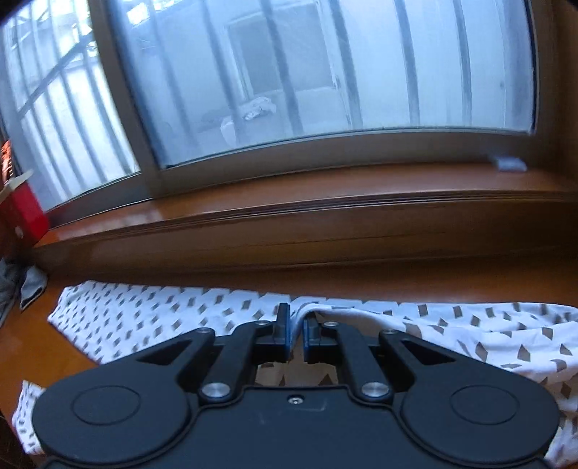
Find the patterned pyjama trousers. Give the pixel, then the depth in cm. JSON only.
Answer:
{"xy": [163, 321], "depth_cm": 33.2}

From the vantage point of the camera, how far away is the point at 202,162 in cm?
39.3

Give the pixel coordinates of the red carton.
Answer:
(18, 213)

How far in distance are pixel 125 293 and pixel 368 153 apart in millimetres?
451

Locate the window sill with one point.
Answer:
(325, 202)

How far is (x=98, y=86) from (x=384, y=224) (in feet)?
1.979

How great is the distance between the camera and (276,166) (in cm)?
38.1

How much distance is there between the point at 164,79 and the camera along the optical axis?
0.345m

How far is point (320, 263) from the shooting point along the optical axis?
1.133 feet

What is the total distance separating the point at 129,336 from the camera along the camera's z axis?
1.031 feet

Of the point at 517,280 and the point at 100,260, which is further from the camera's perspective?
the point at 100,260

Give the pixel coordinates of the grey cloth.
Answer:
(22, 285)

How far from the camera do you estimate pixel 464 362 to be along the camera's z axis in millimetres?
61

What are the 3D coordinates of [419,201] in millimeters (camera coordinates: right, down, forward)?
(144, -48, 279)

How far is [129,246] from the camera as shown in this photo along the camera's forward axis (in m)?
0.378

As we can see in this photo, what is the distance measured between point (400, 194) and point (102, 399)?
0.311 m

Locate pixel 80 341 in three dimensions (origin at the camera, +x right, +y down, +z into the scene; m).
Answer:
(-0.356, 0.163, 0.317)

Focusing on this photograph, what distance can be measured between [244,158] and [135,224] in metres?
0.200

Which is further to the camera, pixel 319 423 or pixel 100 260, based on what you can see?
pixel 100 260

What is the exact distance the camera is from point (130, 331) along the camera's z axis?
0.323 metres

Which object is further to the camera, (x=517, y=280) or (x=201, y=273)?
(x=201, y=273)
